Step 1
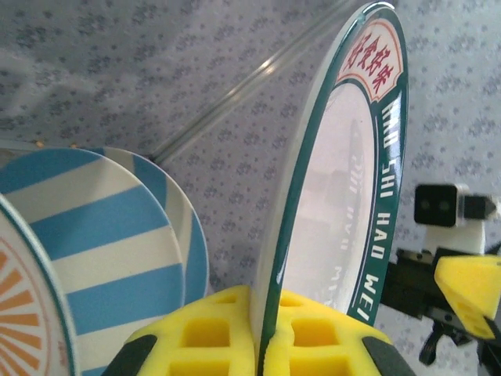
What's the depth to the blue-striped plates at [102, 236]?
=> 9.3 inches.
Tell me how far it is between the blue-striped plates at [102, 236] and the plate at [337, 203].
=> 7.0 inches.
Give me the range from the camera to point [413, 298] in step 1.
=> 11.6 inches.
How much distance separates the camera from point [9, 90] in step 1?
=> 20.4 inches.
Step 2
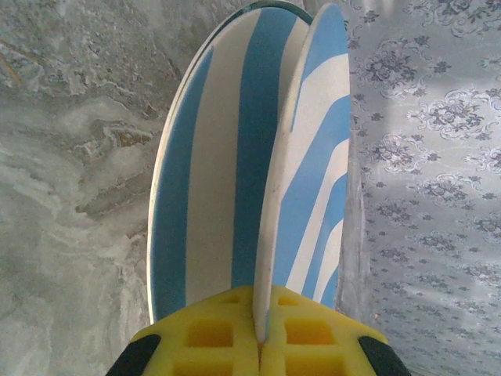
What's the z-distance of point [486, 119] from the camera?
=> 12.6 inches.
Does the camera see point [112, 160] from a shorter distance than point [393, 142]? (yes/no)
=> Yes.
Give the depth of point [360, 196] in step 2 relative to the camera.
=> 16.3 inches.
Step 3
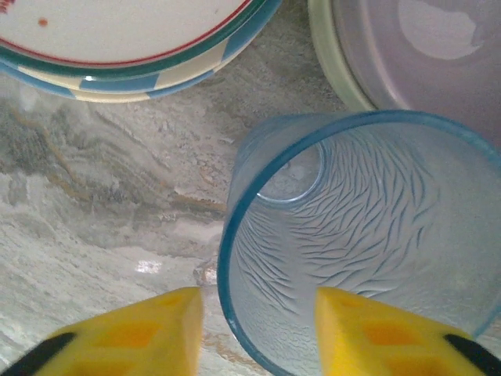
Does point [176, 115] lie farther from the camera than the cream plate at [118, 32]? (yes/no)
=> Yes.
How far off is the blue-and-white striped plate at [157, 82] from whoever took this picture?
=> 6.1 inches.
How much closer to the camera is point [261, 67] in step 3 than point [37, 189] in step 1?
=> 1.8 inches.
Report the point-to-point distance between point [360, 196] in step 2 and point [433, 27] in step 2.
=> 8.2 inches.
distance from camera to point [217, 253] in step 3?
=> 9.0 inches.
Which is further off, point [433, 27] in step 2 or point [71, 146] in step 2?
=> Point [433, 27] in step 2.
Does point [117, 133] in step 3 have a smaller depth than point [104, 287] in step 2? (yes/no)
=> No.
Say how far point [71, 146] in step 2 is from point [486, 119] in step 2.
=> 15.0 inches.
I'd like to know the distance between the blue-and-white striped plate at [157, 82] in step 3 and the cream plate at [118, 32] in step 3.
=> 1.1 inches.
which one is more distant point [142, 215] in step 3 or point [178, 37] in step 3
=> Point [142, 215] in step 3.
